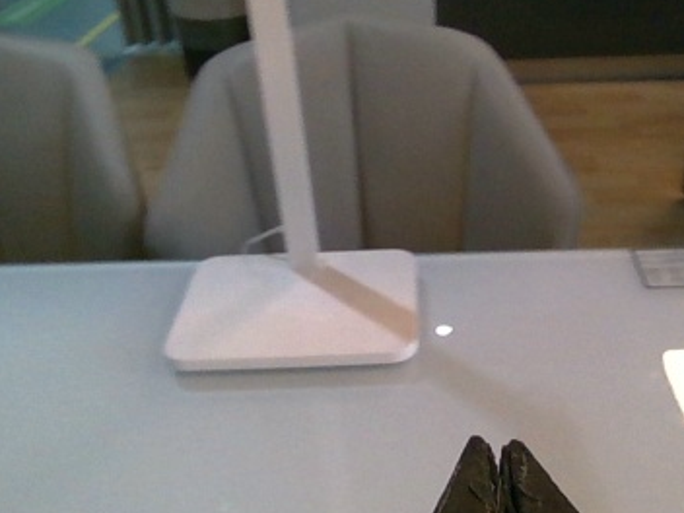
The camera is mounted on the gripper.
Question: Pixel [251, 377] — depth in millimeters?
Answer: Approximately 684 mm.

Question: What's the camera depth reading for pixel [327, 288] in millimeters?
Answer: The depth is 762 mm.

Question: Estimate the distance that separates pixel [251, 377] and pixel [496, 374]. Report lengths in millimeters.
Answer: Looks like 213 mm.

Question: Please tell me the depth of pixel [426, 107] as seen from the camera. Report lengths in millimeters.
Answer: About 943 mm from the camera.

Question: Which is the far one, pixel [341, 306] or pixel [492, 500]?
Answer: Pixel [341, 306] lies farther out.

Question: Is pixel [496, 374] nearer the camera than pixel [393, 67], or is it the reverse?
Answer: Pixel [496, 374], I think.

